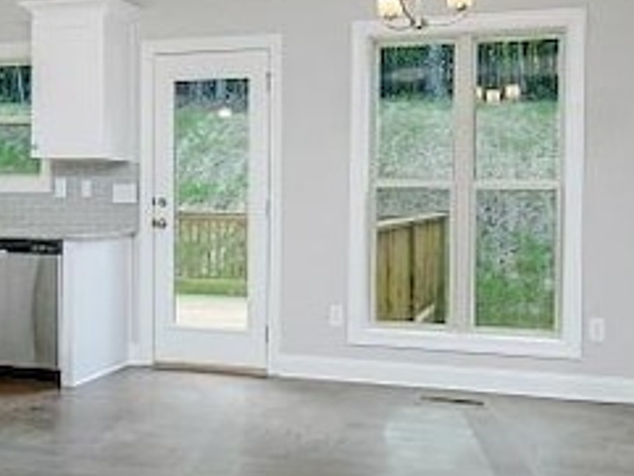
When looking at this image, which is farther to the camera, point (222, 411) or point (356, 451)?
point (222, 411)

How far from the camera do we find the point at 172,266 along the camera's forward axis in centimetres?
515

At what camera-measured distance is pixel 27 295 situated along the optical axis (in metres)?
4.77

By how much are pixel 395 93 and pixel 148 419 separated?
242cm

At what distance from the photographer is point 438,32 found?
4.50 meters

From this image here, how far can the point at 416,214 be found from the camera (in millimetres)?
4704

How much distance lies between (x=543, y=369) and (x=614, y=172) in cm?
122

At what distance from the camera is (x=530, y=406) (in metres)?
4.18

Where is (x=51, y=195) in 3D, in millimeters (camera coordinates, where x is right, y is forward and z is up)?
(-1857, 5359, 305)

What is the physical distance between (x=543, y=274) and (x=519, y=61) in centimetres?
129

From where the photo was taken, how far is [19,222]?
5437 millimetres

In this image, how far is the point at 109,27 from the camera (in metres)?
4.91

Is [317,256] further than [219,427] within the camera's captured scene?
Yes

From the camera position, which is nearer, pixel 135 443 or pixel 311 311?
pixel 135 443

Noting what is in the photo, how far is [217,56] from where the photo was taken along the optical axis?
16.2ft

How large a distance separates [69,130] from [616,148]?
3.42 m

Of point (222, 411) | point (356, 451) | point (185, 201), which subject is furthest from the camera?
point (185, 201)

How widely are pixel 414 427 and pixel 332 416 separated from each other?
0.45 metres

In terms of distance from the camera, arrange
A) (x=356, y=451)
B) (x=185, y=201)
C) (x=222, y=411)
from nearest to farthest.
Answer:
(x=356, y=451)
(x=222, y=411)
(x=185, y=201)

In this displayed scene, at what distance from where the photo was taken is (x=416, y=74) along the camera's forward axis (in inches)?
183

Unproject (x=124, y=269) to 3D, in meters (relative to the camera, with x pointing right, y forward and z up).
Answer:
(-1.29, 5.17, -0.21)

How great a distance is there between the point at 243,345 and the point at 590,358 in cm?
218

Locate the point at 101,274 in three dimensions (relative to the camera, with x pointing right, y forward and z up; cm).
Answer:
(-139, 495, -23)
